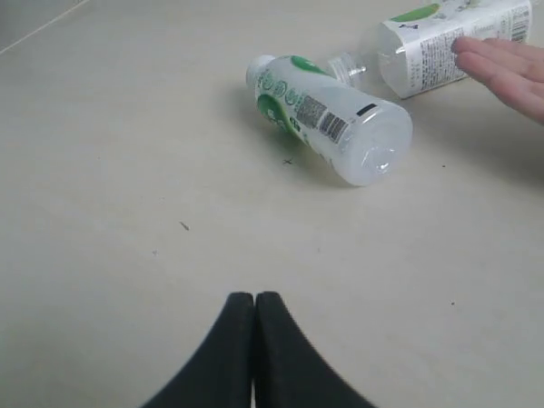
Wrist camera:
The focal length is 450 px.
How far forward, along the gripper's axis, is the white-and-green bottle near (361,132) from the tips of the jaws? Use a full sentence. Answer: Measured along the approach axis, the fingertips are short of the white-and-green bottle near (361,132) by 206mm.
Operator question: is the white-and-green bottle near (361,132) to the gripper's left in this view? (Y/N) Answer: N.
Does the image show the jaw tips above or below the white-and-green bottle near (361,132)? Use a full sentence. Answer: The jaw tips appear below the white-and-green bottle near (361,132) in the image.
